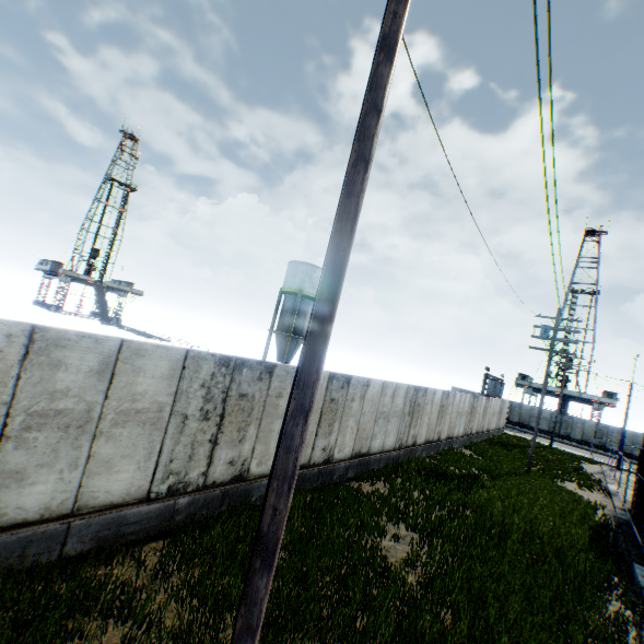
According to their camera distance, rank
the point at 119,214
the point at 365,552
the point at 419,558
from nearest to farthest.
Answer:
the point at 365,552
the point at 419,558
the point at 119,214

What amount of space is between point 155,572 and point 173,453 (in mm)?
1928

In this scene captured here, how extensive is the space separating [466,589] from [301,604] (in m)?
3.77

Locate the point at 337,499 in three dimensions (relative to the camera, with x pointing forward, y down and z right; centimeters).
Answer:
(1056, 537, 48)

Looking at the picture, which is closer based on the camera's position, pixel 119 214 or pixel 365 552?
pixel 365 552

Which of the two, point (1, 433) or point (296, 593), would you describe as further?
point (296, 593)

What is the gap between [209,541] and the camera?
263 inches

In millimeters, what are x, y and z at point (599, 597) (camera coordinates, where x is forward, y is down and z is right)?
(8552, 6843, 6891)

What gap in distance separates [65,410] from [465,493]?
13.9m

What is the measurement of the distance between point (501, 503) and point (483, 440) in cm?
1775

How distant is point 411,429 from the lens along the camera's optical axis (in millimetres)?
16528

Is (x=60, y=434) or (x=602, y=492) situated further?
(x=602, y=492)

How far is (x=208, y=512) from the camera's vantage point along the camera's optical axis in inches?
308

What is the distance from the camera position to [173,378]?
678 cm

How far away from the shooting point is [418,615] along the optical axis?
6356mm

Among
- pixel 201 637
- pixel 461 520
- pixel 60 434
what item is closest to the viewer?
pixel 201 637

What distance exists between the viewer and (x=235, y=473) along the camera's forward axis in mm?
8338

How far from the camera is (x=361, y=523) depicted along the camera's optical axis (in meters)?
9.07

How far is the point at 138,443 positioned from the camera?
6425 millimetres

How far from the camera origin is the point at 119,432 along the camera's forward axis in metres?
6.14

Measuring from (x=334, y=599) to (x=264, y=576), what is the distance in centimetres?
471

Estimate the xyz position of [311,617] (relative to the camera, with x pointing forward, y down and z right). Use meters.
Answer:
(5.66, 4.78, -0.17)

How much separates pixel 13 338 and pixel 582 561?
14.3 m
